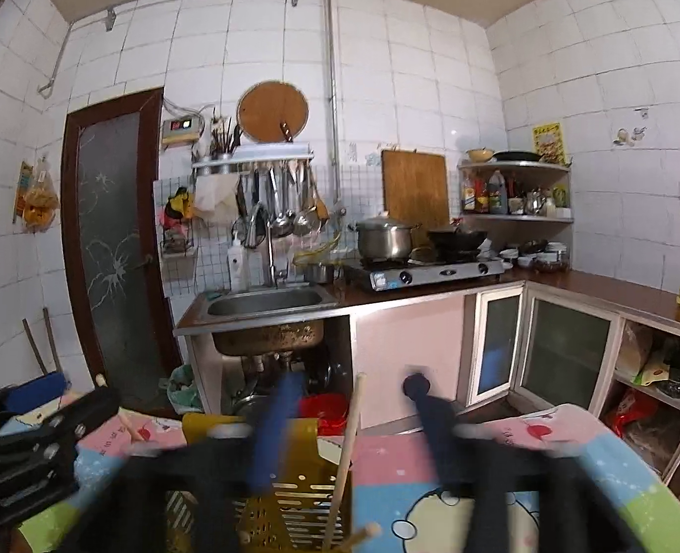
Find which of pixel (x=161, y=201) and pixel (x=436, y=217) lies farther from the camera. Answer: pixel (x=436, y=217)
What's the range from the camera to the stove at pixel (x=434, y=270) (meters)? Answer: ~1.24 meters
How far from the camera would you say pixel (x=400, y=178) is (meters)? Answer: ~1.66 meters
